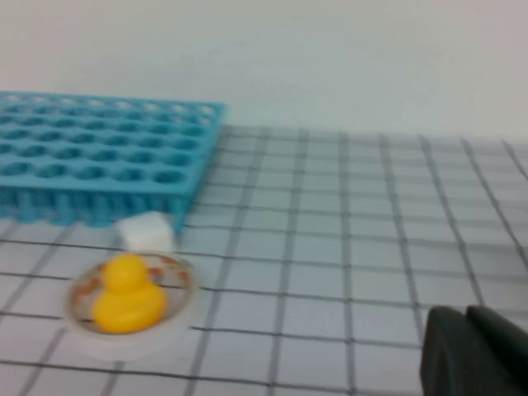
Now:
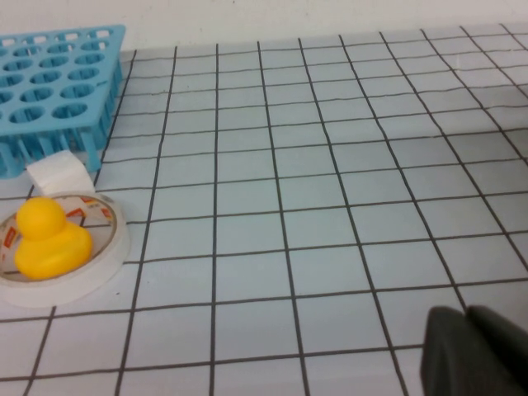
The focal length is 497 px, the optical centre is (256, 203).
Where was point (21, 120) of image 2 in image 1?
[122, 179]
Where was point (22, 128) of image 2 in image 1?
[124, 187]
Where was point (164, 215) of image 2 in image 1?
[235, 286]
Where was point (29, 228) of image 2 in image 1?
[112, 281]
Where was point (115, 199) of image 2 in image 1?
[191, 263]
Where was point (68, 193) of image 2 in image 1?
[151, 252]
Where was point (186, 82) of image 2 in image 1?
[272, 161]
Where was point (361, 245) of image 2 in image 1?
hidden
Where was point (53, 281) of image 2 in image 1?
[127, 335]
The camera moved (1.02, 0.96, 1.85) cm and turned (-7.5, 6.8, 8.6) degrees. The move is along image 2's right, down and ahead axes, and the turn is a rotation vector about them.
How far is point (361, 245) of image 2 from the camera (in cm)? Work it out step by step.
In image 1: hidden, so can't triangulate
Depth by eye ≈ 32.4 cm
